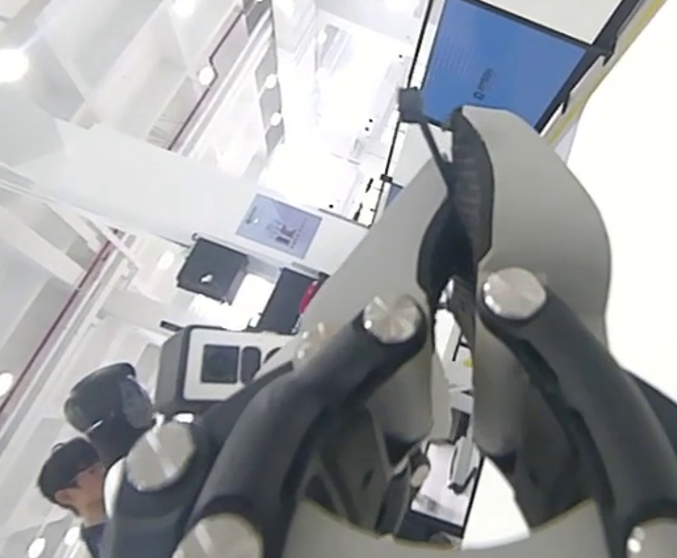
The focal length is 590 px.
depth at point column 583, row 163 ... 58.8 centimetres
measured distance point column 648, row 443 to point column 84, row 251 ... 569.2 centimetres
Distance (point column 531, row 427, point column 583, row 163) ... 57.4 centimetres
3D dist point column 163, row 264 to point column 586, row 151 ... 508.1 centimetres
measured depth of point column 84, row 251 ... 540.0 centimetres
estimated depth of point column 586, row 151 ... 58.5 centimetres
